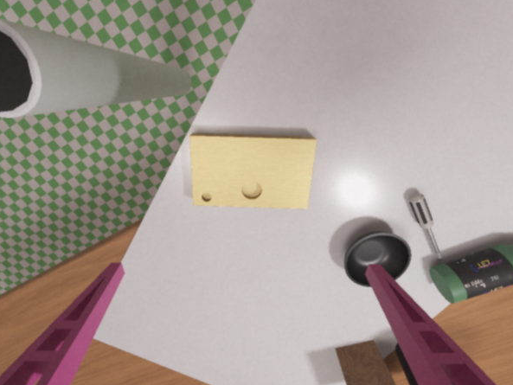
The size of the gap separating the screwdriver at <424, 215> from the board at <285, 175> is 12.0cm.
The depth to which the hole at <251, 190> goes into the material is 0.8cm.
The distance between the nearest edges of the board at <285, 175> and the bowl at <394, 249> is 7.2cm.
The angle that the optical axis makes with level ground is 68°.
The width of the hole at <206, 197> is 1.2cm.
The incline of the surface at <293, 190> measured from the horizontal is 0°.
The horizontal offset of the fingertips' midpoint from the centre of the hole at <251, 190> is 3.8cm.
